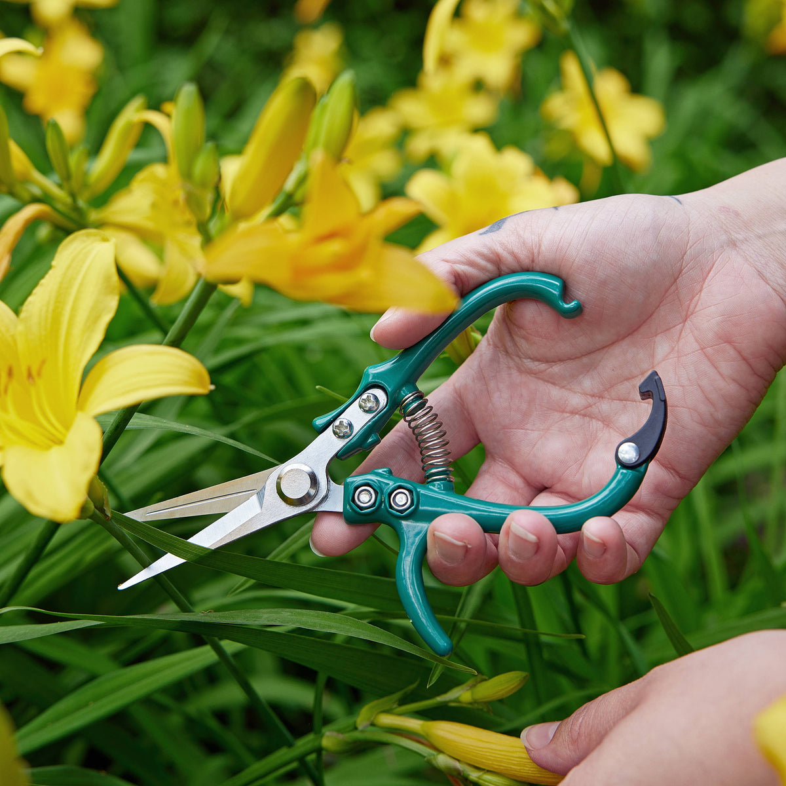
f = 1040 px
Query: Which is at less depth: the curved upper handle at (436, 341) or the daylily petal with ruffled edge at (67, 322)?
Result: daylily petal with ruffled edge
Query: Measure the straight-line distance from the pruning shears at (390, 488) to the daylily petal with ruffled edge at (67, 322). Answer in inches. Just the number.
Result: 4.6
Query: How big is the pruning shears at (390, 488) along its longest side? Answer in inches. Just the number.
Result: 7.5
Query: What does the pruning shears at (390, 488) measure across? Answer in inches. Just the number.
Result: 3.8
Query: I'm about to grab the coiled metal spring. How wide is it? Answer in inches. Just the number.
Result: 0.4
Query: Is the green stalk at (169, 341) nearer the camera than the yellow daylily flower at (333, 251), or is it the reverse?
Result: yellow daylily flower
